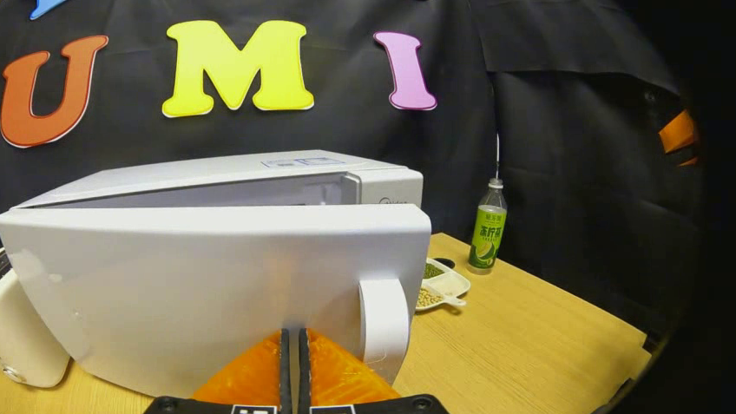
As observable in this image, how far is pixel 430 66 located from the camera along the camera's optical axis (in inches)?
28.76

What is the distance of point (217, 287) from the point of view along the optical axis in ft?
0.378

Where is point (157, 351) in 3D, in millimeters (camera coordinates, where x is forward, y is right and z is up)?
(117, -129, -108)

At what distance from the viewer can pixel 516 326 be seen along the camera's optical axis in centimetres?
35.6

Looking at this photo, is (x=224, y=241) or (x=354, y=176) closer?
(x=224, y=241)

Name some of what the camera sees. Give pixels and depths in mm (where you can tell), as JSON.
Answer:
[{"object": "white toaster", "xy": [1, 322]}, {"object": "white handle", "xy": [384, 326], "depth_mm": 118}, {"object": "white microwave", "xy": [270, 177], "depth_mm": 210}]

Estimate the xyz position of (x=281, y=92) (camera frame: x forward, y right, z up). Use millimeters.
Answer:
(550, -179, 294)

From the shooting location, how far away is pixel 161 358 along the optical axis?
119mm

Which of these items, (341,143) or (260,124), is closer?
(260,124)

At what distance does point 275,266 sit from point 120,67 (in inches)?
24.03

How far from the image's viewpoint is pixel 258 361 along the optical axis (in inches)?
3.82

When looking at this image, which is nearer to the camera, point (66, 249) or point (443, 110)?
point (66, 249)

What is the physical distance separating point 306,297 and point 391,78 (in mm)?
713

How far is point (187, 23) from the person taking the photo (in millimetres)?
387

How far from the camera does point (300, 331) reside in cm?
13.0

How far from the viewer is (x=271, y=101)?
1.773 feet

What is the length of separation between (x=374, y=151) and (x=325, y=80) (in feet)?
0.768

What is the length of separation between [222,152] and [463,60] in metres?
0.833
